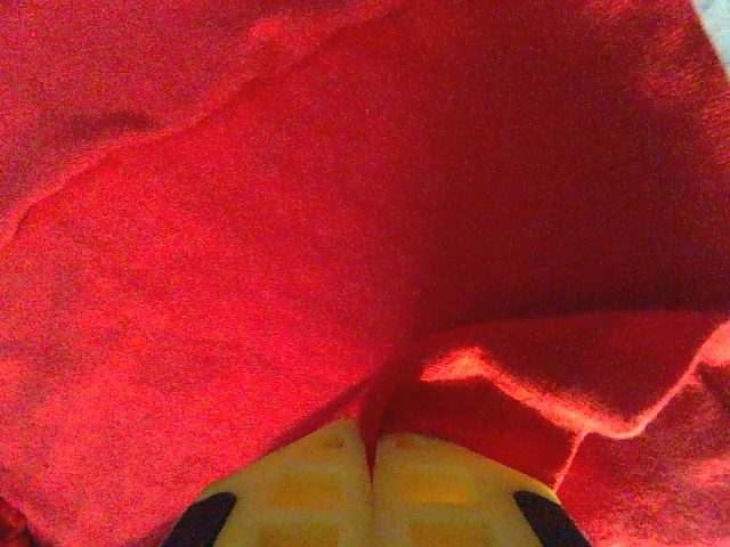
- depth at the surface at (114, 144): 12cm.
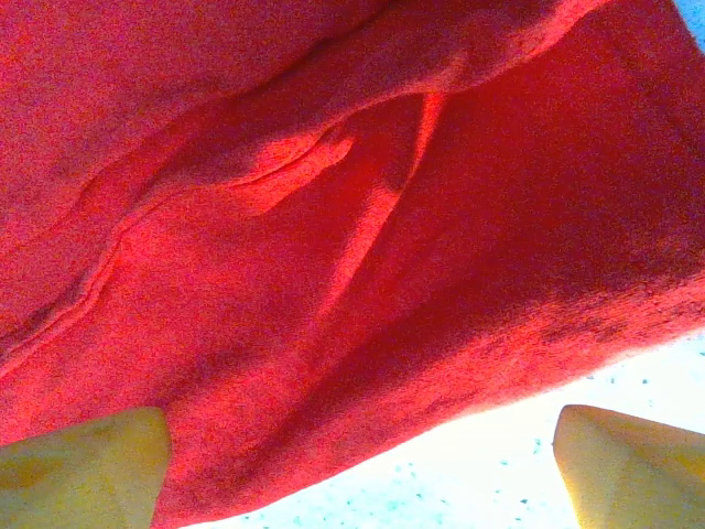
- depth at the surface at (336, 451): 13cm.
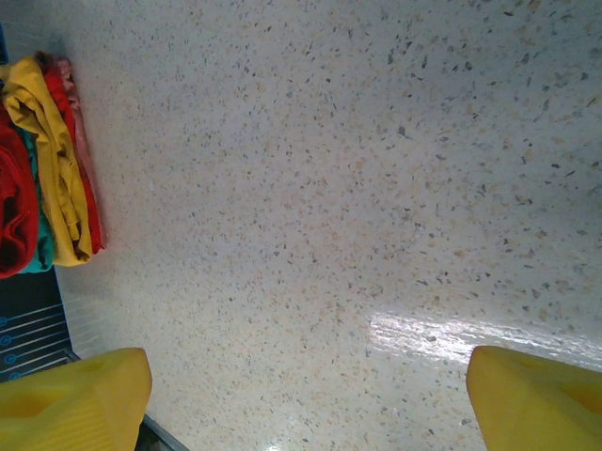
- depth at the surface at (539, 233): 13cm.
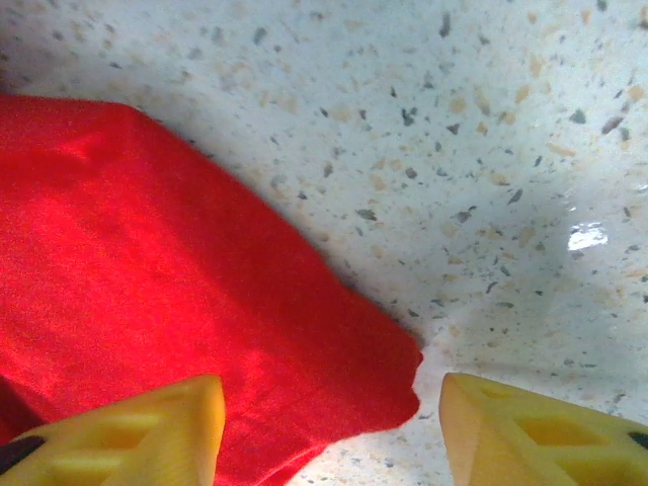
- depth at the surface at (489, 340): 9cm.
